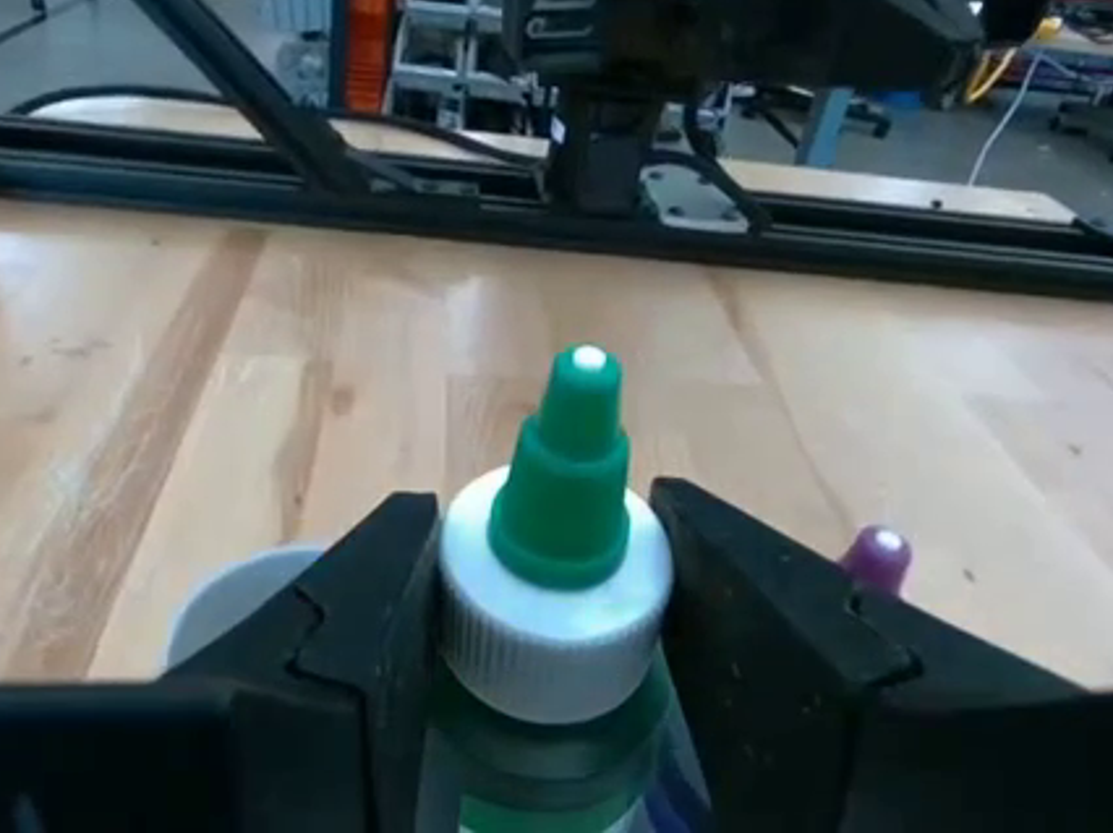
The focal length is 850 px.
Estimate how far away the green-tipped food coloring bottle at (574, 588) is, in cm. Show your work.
True span ≈ 2.4 cm
Endpoints: (445, 586), (669, 591)
Span in pixels = √((669 − 445)² + (591 − 586)²) = 224 px
Distance from the camera = focal length × true span / span in pixels = 850 × 2.4 / 224 = 9.1 cm
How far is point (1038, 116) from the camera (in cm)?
410.6
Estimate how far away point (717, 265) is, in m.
0.466
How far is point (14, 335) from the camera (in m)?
0.340
